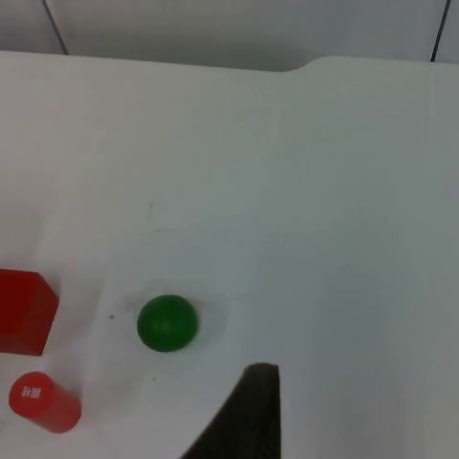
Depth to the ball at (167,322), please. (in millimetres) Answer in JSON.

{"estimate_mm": 431}

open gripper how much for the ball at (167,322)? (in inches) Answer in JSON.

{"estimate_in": 1.8}

